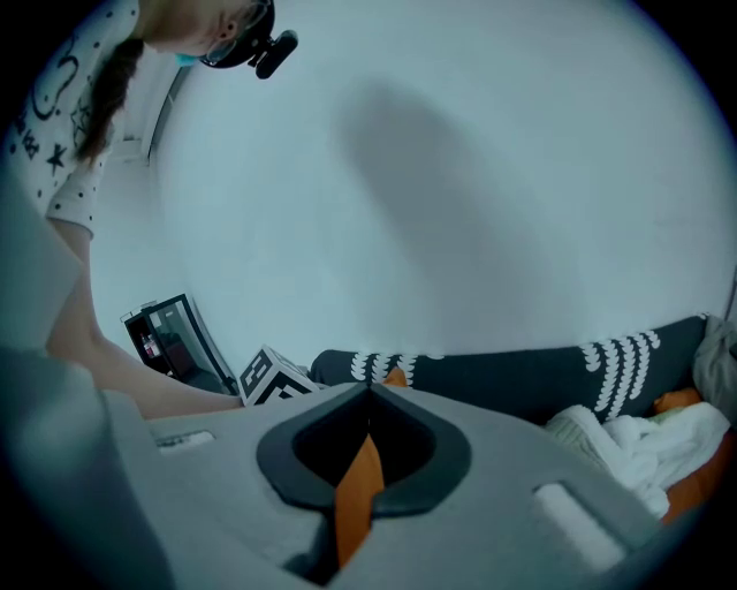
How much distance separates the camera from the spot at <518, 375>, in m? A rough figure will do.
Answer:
0.29m.
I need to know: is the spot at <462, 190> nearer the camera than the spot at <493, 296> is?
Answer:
Yes.
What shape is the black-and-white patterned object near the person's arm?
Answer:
A cube
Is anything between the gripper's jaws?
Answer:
An orange strip is visible between the jaws, but it's unclear whether it is being gripped.
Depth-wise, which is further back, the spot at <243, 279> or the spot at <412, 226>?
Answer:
The spot at <243, 279>.
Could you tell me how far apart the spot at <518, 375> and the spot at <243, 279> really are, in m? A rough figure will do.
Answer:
0.94m.
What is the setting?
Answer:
It is an indoor room with a plain, pale wall.
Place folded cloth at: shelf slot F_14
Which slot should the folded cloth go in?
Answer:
Slot F_14
